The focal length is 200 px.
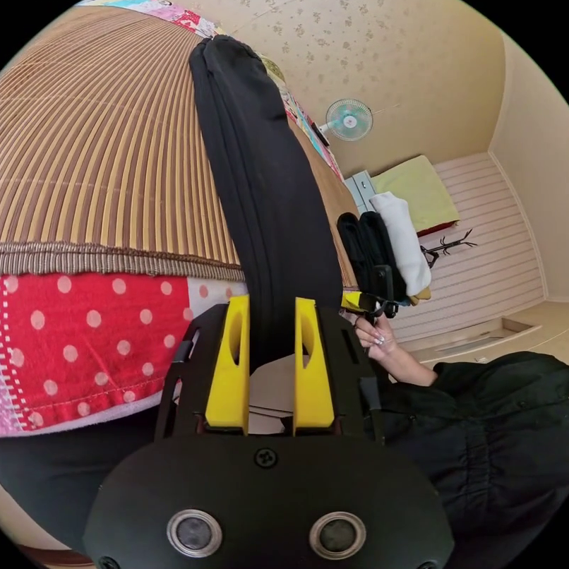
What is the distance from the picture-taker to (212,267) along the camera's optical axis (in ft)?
0.499

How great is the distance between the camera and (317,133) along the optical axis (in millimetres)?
1359

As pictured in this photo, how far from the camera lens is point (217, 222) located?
17.5cm

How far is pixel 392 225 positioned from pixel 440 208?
7.161 feet

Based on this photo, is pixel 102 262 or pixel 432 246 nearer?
pixel 102 262

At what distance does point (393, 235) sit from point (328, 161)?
34.56 inches

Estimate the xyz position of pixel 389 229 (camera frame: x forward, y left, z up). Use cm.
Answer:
(63.9, -36.8, 20.0)

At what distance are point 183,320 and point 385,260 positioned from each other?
0.697 m

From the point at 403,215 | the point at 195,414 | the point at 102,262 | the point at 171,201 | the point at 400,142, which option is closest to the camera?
the point at 195,414

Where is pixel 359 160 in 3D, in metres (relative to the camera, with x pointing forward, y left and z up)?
(2.100, -0.920, 1.522)

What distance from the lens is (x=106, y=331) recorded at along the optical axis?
7.9cm

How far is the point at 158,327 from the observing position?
109 mm

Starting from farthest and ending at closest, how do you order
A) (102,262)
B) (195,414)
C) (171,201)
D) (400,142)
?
(400,142) > (171,201) > (102,262) > (195,414)

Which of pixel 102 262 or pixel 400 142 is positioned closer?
pixel 102 262

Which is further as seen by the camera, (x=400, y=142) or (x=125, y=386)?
(x=400, y=142)

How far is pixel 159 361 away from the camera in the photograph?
10.9 centimetres

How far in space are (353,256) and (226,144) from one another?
564mm

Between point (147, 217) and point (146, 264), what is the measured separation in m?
0.036

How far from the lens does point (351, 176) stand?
7.538ft

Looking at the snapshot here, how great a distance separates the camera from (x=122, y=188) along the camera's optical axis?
0.098 metres

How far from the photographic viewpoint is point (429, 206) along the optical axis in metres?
2.023

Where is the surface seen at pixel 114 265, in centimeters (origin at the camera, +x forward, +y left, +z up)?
(8.6, 9.5, 1.3)
